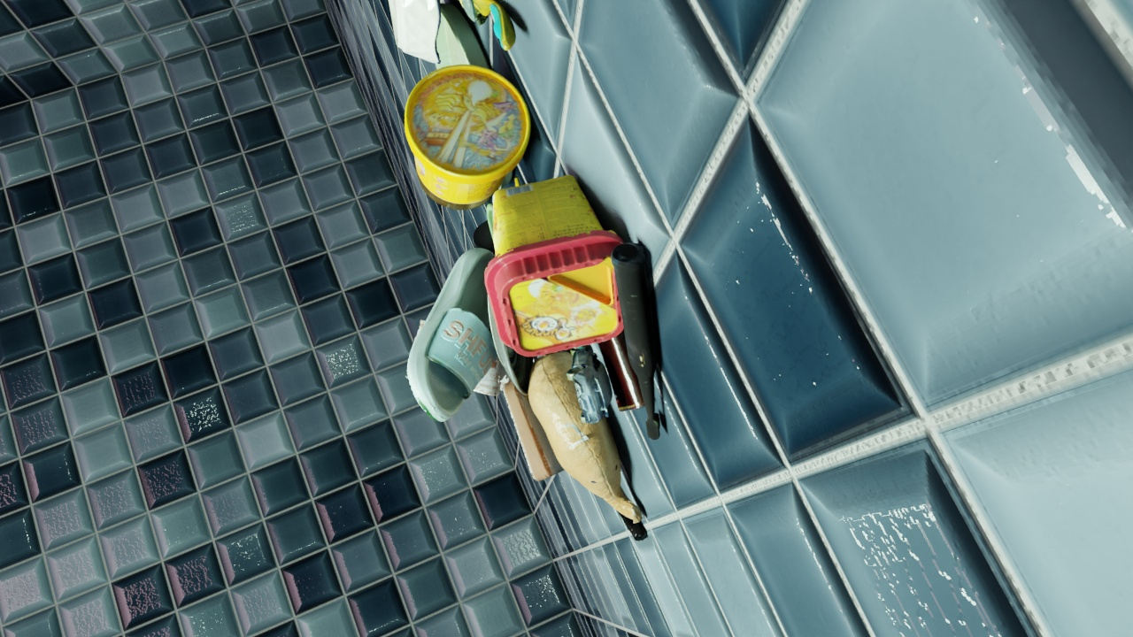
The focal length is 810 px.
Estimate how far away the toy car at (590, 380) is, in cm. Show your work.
Edges: (578, 347), (602, 419)
True size ≈ 7.5 cm
Apparent size = √((602 − 578)² + (419 − 347)²) = 76 px
Depth = focal length × true size ÷ apparent size = 810 × 7.5 ÷ 76 = 79.9 cm
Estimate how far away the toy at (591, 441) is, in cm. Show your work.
Edges: (548, 354), (631, 520)
True size ≈ 22.0 cm
Apparent size = √((631 − 548)² + (520 − 354)²) = 186 px
Depth = focal length × true size ÷ apparent size = 810 × 22.0 ÷ 186 = 95.8 cm
